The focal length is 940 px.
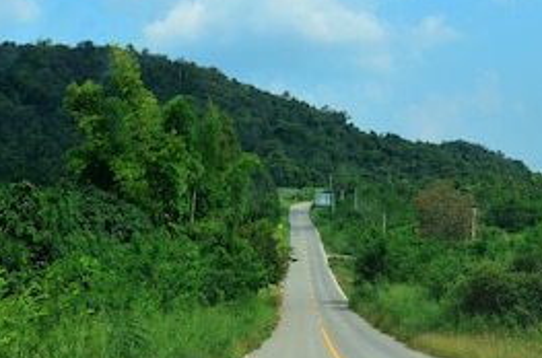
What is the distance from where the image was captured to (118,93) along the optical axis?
49.8 metres

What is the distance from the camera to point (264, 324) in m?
62.0

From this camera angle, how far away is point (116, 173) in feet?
159

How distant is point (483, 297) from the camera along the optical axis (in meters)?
42.0

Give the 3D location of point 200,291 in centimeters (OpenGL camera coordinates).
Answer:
(-313, -502, -4303)

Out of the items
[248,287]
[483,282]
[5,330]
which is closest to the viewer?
[5,330]

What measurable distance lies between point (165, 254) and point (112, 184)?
637 inches

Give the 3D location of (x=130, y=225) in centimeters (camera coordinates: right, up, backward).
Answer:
(-529, -173, -3619)

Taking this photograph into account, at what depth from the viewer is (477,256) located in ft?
194

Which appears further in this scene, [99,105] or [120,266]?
[99,105]

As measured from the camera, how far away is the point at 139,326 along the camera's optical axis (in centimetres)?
2061

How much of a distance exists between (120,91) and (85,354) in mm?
33551

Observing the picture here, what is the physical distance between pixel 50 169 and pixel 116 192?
14.5 meters

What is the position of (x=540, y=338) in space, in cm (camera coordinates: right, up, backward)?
(872, -514, -3055)

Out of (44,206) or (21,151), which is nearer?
(44,206)

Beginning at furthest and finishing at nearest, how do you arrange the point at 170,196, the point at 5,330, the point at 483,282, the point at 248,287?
the point at 248,287, the point at 170,196, the point at 483,282, the point at 5,330

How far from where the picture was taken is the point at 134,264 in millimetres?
29988

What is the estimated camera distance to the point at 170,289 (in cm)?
3261

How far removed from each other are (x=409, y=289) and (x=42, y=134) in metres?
32.0

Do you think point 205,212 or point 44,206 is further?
point 205,212

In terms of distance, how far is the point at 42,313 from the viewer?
17.7m

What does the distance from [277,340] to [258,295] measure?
61.8 ft

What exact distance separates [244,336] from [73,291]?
28.7 m
